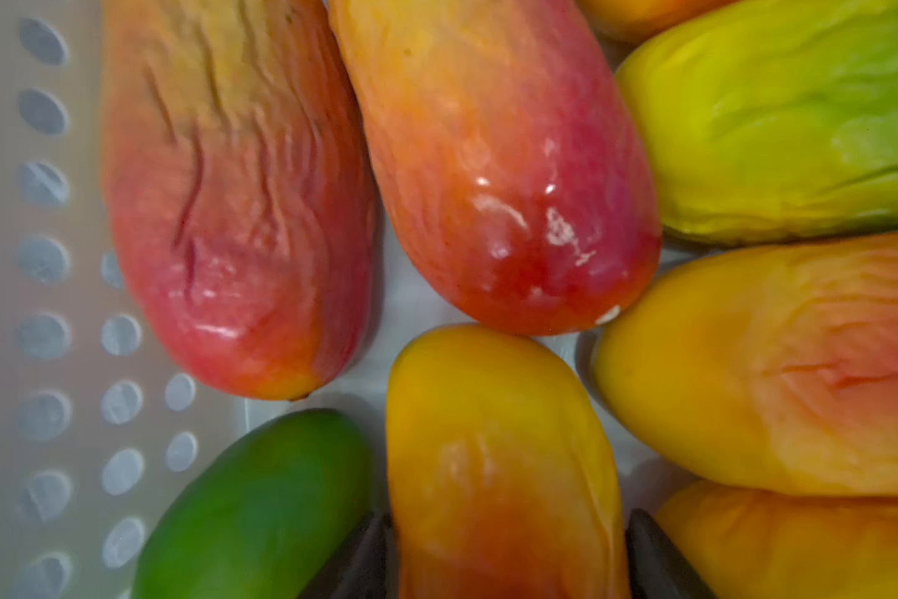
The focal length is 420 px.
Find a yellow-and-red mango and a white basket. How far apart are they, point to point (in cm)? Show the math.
Yellow-and-red mango: pixel (497, 448), depth ≈ 7.9 cm
White basket: pixel (40, 343), depth ≈ 8.4 cm
Offset across the image ≈ 9.4 cm
Depth offset = 8.4 − 7.9 = 0.5 cm
Straight-line distance = √(offset across the image² + depth offset²) = √(9.4² + 0.5²) = 9.4 cm
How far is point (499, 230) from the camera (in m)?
0.082
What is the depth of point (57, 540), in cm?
9.2
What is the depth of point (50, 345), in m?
0.086
